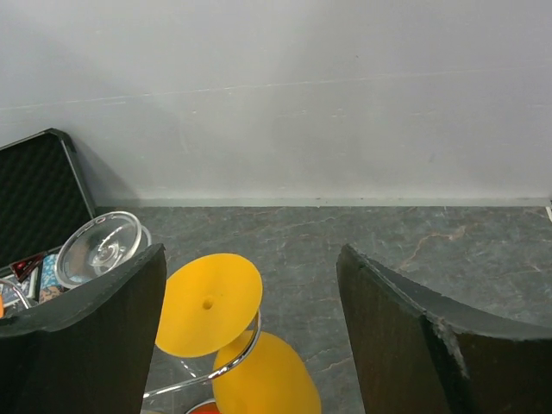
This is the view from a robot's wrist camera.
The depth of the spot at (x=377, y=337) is 10 centimetres.
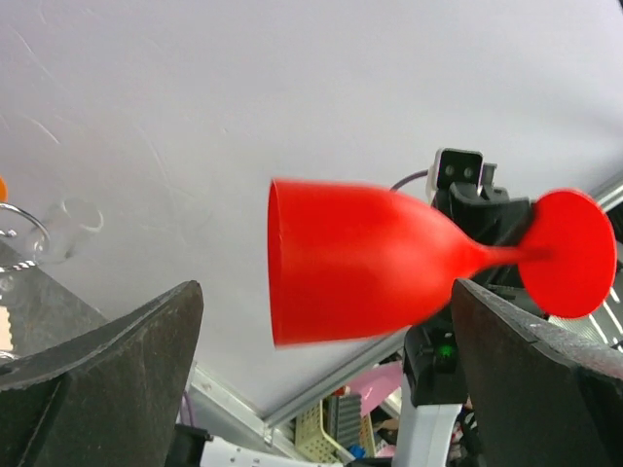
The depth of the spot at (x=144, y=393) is 10 centimetres.
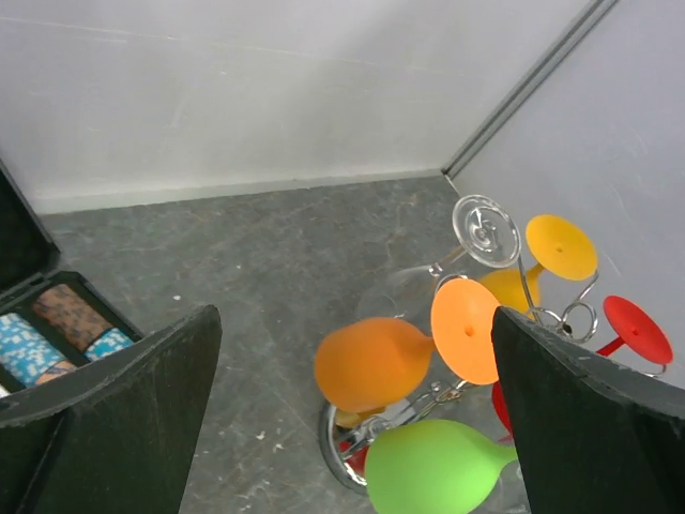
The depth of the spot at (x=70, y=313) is 47 centimetres.
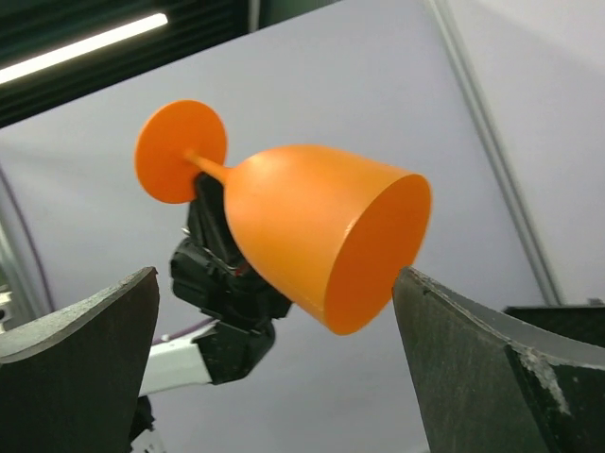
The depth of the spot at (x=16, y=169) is 78 centimetres.
